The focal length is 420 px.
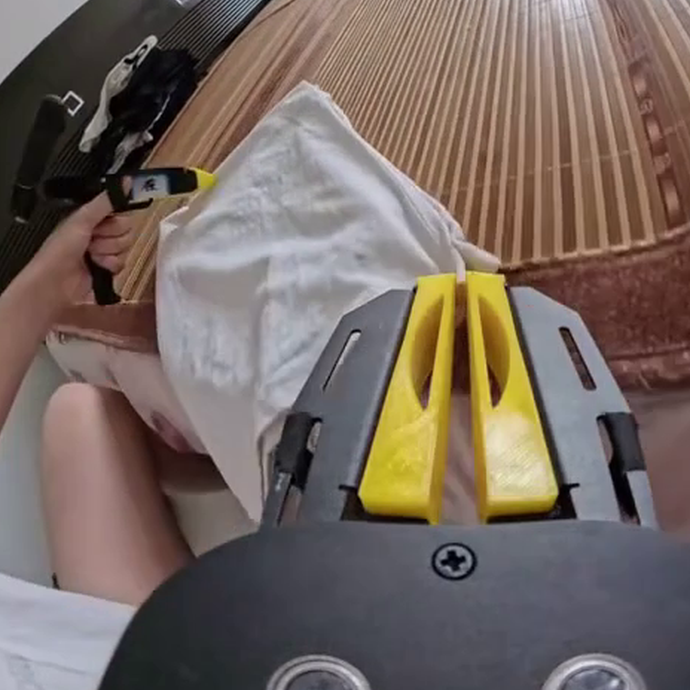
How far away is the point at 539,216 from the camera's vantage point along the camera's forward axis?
8.88 inches

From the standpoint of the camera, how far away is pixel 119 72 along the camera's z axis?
1130mm

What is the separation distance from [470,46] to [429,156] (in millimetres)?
159

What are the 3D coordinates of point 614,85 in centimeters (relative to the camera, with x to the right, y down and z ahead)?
(18.4, -17.6, 21.1)

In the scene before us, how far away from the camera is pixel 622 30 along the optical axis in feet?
0.696

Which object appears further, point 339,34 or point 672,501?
point 339,34

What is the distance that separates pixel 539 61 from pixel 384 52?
0.928 feet

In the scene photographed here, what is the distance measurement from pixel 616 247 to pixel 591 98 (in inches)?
5.12

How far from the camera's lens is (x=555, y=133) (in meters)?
0.235

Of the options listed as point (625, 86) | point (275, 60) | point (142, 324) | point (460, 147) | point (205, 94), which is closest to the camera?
point (625, 86)

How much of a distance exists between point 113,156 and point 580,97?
157.6cm

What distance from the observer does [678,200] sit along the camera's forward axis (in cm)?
15.9

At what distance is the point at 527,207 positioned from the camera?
234 millimetres

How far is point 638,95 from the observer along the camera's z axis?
0.630 feet

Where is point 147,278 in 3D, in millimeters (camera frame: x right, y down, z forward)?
(-324, -89, 664)

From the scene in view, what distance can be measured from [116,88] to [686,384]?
5.155ft

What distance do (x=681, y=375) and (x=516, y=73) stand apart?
0.282 metres

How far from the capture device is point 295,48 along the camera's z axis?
2.511 ft

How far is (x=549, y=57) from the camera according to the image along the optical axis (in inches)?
10.25

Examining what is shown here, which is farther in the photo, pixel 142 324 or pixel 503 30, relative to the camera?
pixel 142 324

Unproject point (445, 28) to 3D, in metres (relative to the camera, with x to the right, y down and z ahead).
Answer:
(0.103, -0.375, 0.399)

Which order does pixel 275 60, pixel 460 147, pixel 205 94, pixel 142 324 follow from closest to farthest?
1. pixel 460 147
2. pixel 142 324
3. pixel 275 60
4. pixel 205 94

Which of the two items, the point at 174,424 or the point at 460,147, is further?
the point at 174,424
